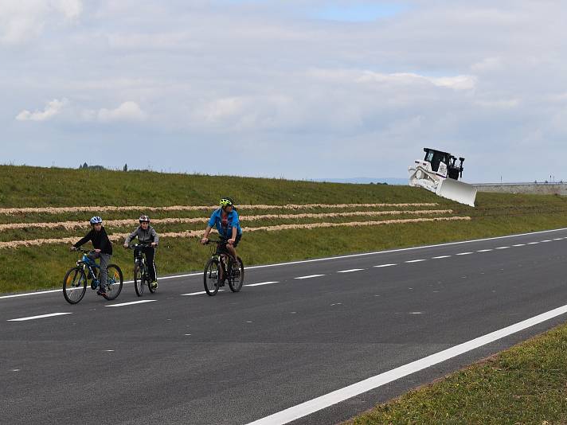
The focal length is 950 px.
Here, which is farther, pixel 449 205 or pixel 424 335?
pixel 449 205

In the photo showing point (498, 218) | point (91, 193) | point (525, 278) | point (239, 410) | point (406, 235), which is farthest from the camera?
point (498, 218)

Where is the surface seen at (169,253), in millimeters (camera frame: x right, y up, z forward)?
(-3629, -1302, 30304)

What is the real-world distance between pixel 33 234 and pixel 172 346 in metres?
18.4

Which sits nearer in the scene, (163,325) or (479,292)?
(163,325)

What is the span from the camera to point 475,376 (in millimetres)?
8577

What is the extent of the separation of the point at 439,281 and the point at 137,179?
26635 millimetres

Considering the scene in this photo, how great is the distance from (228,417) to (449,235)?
43594mm

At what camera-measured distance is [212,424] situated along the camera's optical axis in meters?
7.11

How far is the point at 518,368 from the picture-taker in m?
8.90

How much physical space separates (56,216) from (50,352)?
21.5 metres

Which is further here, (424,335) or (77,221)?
(77,221)

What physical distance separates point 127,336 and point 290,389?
4.20 meters

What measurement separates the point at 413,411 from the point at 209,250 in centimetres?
2556

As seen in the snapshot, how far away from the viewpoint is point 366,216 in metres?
51.2

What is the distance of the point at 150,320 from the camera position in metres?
13.9

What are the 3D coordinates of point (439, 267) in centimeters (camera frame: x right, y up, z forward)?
(419, -148, 2546)

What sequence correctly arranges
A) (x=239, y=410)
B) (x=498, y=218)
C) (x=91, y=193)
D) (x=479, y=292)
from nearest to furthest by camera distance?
(x=239, y=410) < (x=479, y=292) < (x=91, y=193) < (x=498, y=218)

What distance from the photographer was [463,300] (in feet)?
54.3

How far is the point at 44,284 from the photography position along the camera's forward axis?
23.2 metres

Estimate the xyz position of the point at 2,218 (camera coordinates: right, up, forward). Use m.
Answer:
(-8.69, -0.19, 29.60)

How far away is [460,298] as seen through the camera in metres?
17.0

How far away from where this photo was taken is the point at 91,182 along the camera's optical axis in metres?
40.3
